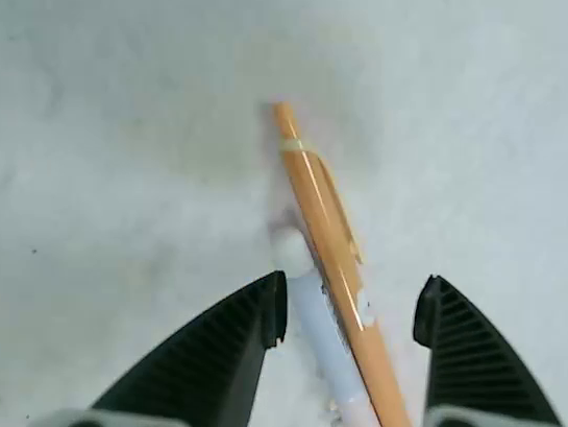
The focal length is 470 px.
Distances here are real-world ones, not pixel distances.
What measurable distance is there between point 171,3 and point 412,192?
3.88 inches

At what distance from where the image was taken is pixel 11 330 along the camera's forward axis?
0.525 feet

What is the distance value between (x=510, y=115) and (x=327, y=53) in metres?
0.069

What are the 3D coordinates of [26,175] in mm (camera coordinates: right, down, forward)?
(-79, -12, 149)

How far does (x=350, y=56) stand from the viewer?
152 mm

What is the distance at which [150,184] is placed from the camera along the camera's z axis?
15.4cm

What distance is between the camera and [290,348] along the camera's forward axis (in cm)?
17.2

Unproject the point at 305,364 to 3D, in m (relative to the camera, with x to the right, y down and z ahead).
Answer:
(0.008, 0.056, 0.174)

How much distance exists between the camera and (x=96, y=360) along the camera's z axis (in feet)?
0.542

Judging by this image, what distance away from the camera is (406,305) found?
0.569ft

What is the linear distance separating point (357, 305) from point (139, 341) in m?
0.076

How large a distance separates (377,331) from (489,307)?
0.047 metres

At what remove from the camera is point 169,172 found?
0.154 metres

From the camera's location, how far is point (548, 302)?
0.180m

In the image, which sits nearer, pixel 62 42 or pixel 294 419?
pixel 62 42

